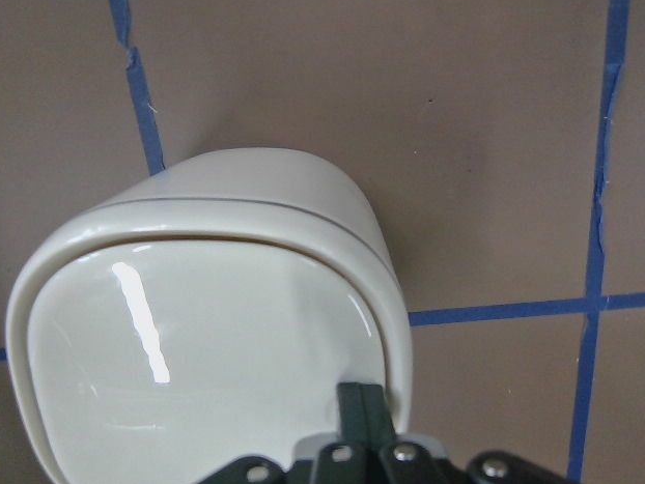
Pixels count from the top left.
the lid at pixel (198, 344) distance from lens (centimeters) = 14
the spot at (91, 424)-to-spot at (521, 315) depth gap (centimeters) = 13
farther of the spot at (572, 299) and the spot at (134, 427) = spot at (572, 299)
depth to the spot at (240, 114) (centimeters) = 25
